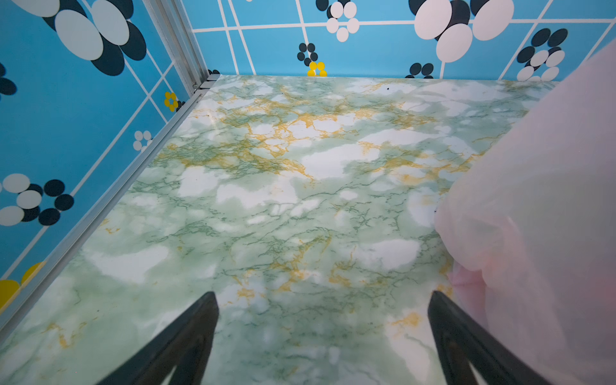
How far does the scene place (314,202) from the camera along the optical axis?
8.41 inches

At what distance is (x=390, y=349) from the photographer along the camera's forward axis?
0.141 m

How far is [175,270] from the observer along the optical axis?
176 mm

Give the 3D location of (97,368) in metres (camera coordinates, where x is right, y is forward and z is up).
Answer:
(-0.144, 0.139, -0.114)

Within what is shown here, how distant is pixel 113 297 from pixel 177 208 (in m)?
0.078

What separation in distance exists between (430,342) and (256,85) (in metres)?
0.379

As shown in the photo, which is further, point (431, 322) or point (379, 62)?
point (379, 62)

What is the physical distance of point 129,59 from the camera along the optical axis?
1.020ft

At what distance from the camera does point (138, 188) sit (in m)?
0.231

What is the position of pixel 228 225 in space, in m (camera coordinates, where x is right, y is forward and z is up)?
(-0.086, 0.200, -0.041)

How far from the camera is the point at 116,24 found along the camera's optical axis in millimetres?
291

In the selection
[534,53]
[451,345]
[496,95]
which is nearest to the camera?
[451,345]

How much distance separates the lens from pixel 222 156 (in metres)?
0.260

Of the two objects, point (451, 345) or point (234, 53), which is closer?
point (451, 345)

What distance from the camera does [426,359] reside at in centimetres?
13.7

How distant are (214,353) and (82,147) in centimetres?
28.7

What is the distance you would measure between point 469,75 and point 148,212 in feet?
1.718

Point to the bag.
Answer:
[533, 217]
